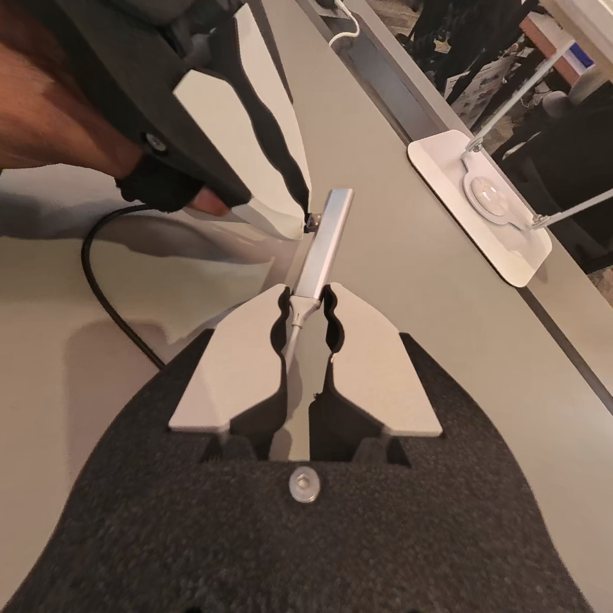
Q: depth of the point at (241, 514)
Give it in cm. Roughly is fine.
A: 5 centimetres
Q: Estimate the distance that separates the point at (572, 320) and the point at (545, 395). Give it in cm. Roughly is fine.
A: 14 centimetres
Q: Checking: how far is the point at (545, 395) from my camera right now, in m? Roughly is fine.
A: 0.26 metres
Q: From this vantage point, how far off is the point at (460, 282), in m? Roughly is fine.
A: 0.28 metres
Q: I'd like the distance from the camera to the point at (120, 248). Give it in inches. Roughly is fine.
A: 6 inches
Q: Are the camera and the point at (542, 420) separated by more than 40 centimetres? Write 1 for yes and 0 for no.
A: 0
